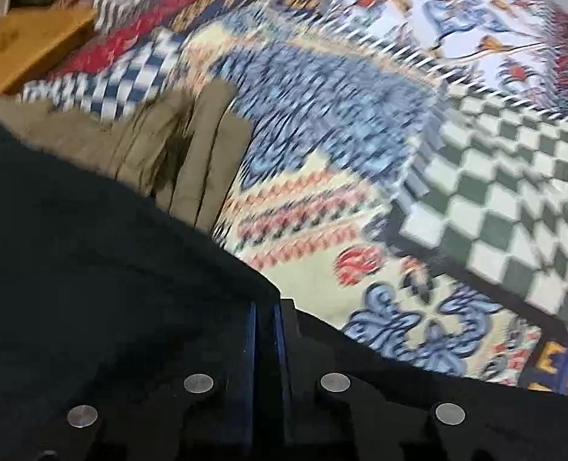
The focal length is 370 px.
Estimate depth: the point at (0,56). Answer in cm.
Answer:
It's roughly 43.6 cm from the lens.
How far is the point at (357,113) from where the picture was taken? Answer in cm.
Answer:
17.8 cm from the camera.
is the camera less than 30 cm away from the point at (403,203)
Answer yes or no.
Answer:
yes
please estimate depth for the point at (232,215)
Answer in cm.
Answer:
The point at (232,215) sits about 15.7 cm away.
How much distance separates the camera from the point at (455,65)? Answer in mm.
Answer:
I'd say 269 mm.
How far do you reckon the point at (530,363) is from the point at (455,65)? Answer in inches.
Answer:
It's about 9.7 in.
